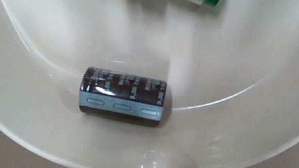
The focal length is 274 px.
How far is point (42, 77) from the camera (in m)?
0.180
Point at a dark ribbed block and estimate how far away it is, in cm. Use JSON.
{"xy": [124, 95], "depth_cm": 17.9}
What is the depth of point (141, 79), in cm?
18.1
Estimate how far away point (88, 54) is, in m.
0.187
